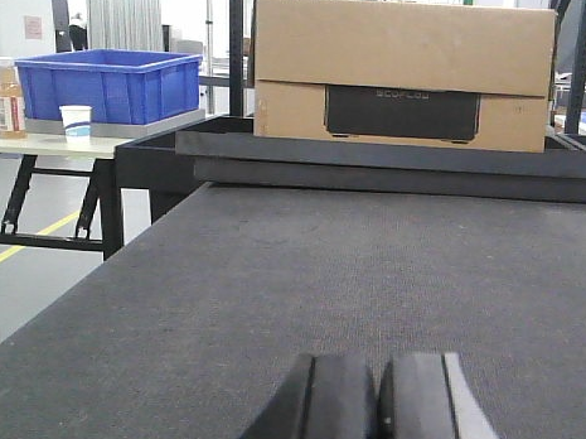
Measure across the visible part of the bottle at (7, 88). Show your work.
Actual size: about 18.0 cm
Edge pixels: (5, 58), (12, 138)
Size in pixels = sqrt((12 - 5)^2 + (138 - 58)^2) = 80 px
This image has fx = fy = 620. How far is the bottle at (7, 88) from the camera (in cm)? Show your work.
Distance = focal length * actual size / size in pixels = 620 * 18.0 / 80 = 139.5 cm
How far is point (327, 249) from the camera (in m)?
0.711
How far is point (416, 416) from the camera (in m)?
0.094
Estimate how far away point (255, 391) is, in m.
0.425
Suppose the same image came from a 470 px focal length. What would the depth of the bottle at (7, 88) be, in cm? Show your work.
Distance = focal length * actual size / size in pixels = 470 * 18.0 / 80 = 105.8 cm
